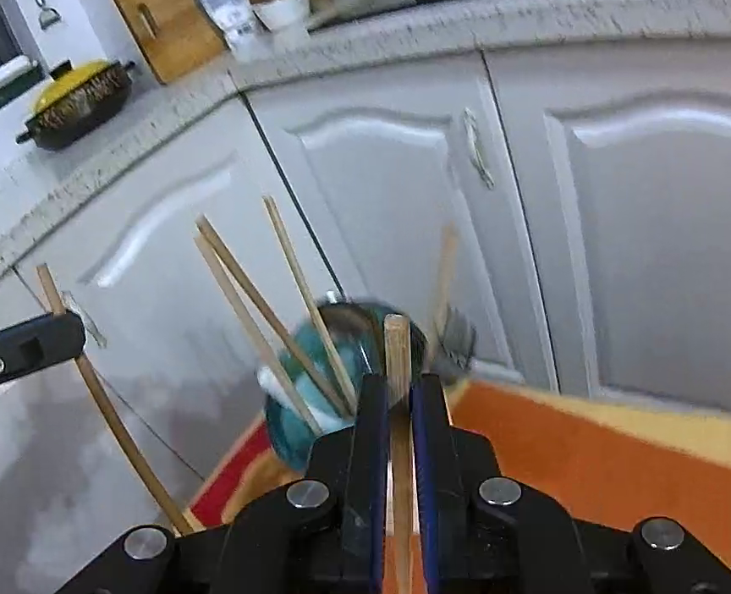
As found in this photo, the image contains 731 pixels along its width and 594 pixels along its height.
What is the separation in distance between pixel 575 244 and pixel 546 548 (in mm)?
636

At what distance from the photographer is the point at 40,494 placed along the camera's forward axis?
0.660 m

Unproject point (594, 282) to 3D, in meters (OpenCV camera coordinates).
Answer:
(0.314, -0.017, 0.668)

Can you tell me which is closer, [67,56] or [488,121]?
[488,121]

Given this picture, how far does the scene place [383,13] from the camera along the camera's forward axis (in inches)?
24.97

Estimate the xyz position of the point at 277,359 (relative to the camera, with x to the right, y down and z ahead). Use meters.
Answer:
(-0.062, 0.044, 0.362)

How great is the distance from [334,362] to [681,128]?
41.5 cm

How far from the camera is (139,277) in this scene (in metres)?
0.746

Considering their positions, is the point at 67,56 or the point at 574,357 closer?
the point at 574,357

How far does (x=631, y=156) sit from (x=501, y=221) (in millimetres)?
222

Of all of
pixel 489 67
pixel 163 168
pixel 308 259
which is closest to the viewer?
pixel 489 67

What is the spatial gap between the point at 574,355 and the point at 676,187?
376 mm

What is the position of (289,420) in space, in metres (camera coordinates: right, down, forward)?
(-0.053, 0.087, 0.357)

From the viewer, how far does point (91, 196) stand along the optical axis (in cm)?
64.6

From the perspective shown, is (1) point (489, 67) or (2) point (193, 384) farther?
(2) point (193, 384)

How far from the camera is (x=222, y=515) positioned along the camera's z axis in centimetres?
44.3

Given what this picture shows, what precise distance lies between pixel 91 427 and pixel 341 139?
1.958 feet

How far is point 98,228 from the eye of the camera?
0.679m

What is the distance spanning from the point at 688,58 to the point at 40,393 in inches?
35.70

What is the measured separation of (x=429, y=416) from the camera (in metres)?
0.105

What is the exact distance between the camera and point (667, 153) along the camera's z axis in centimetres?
47.2

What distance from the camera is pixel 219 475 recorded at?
1.585ft

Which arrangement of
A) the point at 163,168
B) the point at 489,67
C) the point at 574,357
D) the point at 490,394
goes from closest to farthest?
the point at 490,394 → the point at 489,67 → the point at 163,168 → the point at 574,357
